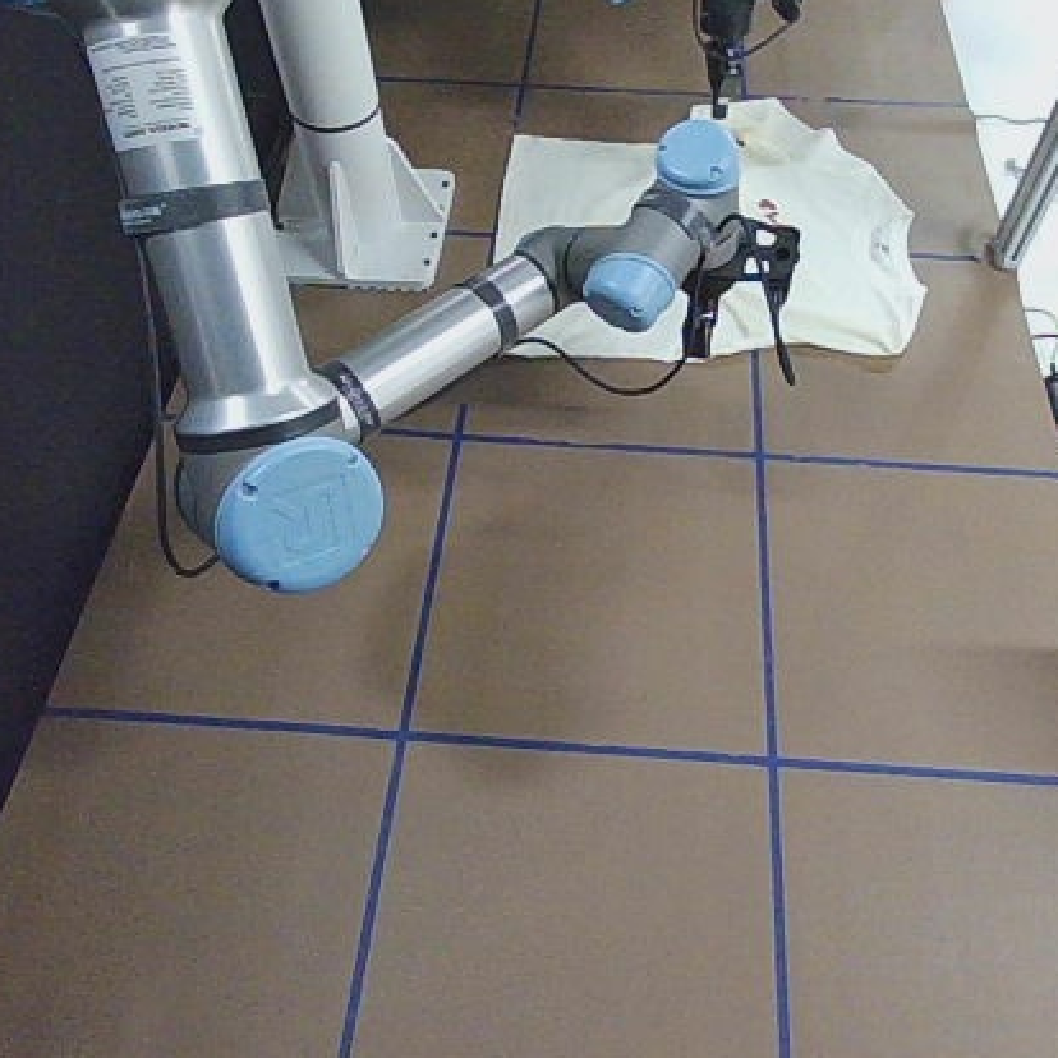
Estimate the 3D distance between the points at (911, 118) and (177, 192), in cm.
141.1
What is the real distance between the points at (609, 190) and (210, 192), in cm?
101.8
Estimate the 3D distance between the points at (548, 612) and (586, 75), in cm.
108.6
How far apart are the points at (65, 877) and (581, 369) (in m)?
0.837
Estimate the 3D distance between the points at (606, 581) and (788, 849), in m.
0.354
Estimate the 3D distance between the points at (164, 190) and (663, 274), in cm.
41.8
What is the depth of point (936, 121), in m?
1.645
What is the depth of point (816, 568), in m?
1.138
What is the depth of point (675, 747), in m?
1.011
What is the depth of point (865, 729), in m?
1.027
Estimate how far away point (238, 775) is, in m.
0.996
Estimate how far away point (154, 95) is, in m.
0.576
